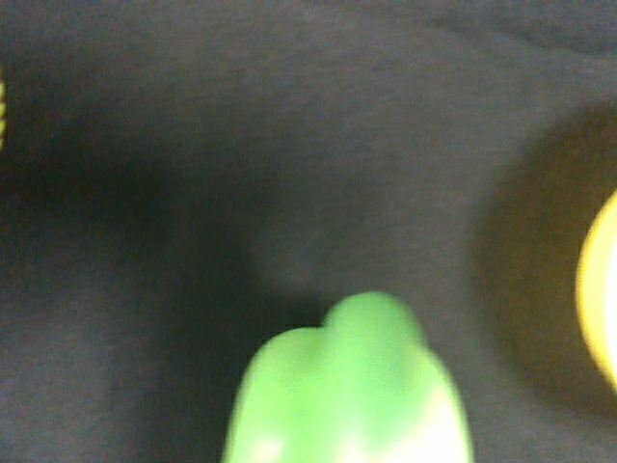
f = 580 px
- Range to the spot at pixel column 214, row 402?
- Estimated at 21.6 cm.
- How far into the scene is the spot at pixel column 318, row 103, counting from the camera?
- The camera is 21.5 cm from the spot at pixel column 318, row 103.
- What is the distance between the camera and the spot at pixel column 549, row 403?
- 21.4 cm, roughly.
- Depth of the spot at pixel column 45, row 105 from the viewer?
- Roughly 21.7 cm.
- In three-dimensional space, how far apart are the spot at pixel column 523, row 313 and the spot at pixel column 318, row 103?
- It comes to 10.7 cm.
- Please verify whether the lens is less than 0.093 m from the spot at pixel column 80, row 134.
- Nope
